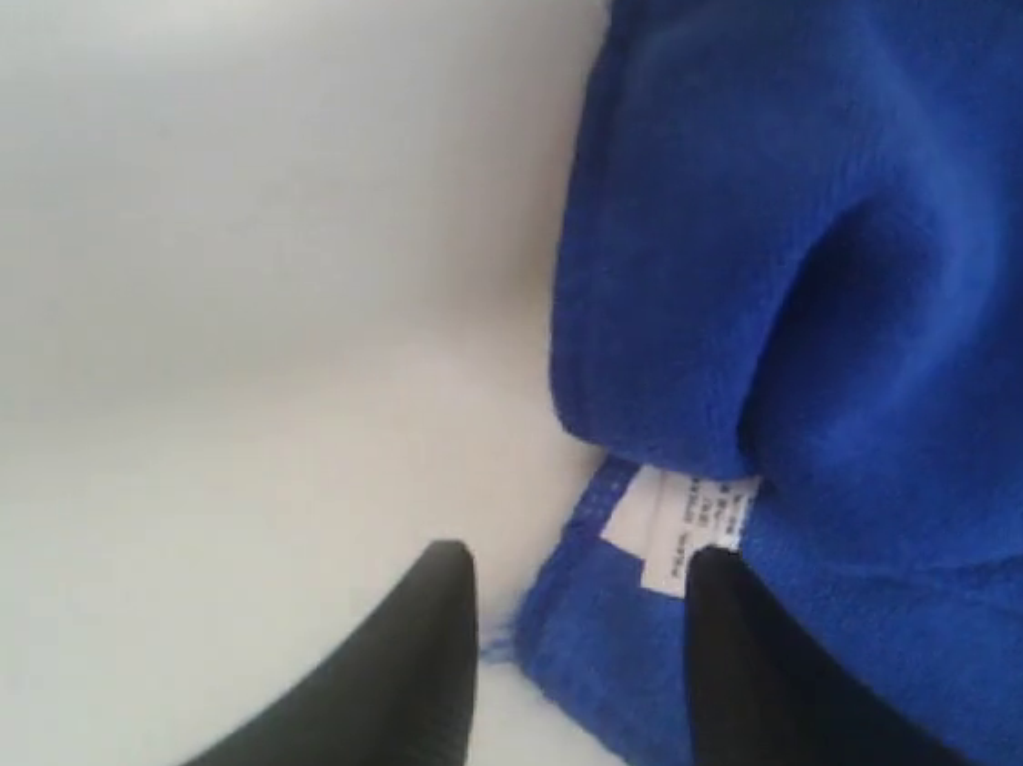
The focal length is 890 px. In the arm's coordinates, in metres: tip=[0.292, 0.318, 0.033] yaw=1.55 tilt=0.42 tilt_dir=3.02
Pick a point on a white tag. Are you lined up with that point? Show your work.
White tag: at (668, 514)
Going straight down, the gripper lands at: (566, 584)
Error right in the picture: about 0.017 m
Error up in the picture: about 0.011 m
Picture right, in the arm's axes = (cos(yaw), sin(yaw)) = (cos(1.55), sin(1.55)) = (0.021, 1.000)
Picture up, in the arm's axes = (-sin(yaw), cos(yaw)) = (-1.000, 0.021)
Move = error right * picture right + error up * picture up = 0.017 * (0.021, 1.000) + 0.011 * (-1.000, 0.021) = (-0.011, 0.017) m
Goal = tip + move = (0.292, 0.318) + (-0.011, 0.017) = (0.281, 0.335) m
Distance to move = sqrt((-0.011)^2 + 0.017^2) = 0.02025 m
Lined up (within 0.02 m)? 0.02025 >= 0.02, so no
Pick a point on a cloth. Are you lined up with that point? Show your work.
Cloth: at (863, 250)
Going straight down, the gripper lands at: (566, 584)
Error right in the picture: about 0.046 m
Error up in the picture: about 0.054 m
Picture right, in the arm's axes = (cos(yaw), sin(yaw)) = (cos(1.55), sin(1.55)) = (0.021, 1.000)
Picture up, in the arm's axes = (-sin(yaw), cos(yaw)) = (-1.000, 0.021)
Move = error right * picture right + error up * picture up = 0.046 * (0.021, 1.000) + 0.054 * (-1.000, 0.021) = (-0.053, 0.047) m
Goal = tip + move = (0.292, 0.318) + (-0.053, 0.047) = (0.239, 0.365) m
Distance to move = sqrt((-0.053)^2 + 0.047^2) = 0.071 m
Lined up (within 0.02 m)? 0.071 >= 0.02, so no
